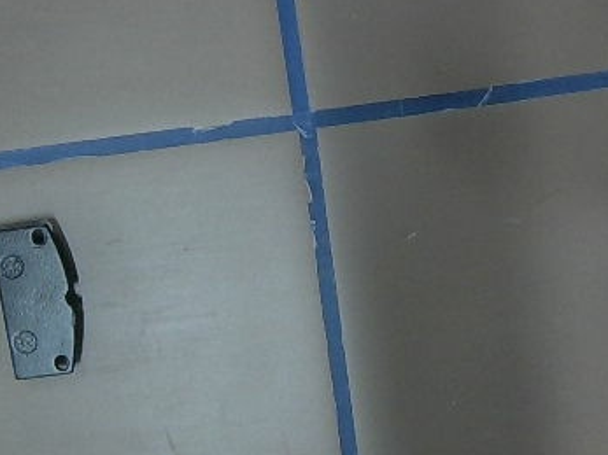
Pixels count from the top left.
Find the depth of the spot at (507, 266). [inches] No need to be exact. Return JSON.
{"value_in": 18}
From this vantage point, how far off is the spot at (456, 154)? [inches] No need to be exact. Return JSON.
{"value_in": 18}
Looking at this photo, what's the depth of the spot at (51, 235)? [inches] No need to be exact. Return JSON.
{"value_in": 18}
Need depth of the spot at (579, 65) from the camera. [inches] No need to be exact. Return JSON.
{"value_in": 18}
